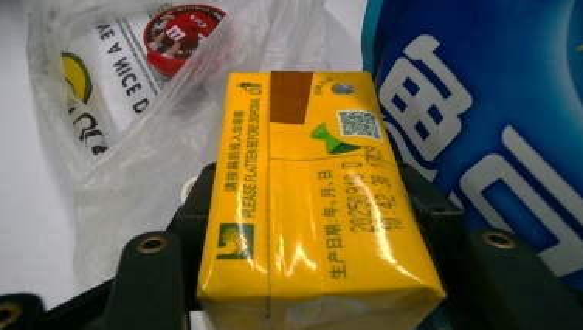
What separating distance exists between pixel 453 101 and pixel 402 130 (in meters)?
0.02

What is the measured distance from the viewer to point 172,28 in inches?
9.13

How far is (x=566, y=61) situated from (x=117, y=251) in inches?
8.33

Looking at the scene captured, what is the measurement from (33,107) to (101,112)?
0.07 m

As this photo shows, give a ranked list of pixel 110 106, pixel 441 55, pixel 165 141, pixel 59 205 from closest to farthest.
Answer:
pixel 441 55, pixel 165 141, pixel 59 205, pixel 110 106

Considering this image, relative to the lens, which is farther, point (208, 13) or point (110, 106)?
point (110, 106)

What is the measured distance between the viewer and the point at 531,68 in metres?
0.08

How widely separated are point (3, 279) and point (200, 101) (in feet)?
0.60

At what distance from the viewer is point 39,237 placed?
0.751 feet

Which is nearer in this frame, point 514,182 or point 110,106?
point 514,182

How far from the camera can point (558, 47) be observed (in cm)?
7.7

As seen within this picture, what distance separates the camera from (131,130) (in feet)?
0.61

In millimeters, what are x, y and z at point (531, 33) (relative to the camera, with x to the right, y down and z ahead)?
(56, -31, 80)

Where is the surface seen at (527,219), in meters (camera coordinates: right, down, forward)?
(0.060, 0.014, 0.089)

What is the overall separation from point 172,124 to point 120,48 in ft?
0.67

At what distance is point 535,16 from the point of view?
0.260 feet

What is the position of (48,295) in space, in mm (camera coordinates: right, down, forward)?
(-156, 84, 210)

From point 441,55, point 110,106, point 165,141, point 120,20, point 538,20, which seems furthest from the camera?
point 120,20

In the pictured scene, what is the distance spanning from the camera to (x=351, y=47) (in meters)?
0.34

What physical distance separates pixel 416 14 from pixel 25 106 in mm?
329

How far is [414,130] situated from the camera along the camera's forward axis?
0.12 m

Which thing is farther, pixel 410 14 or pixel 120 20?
pixel 120 20

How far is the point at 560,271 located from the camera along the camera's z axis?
3.35 inches
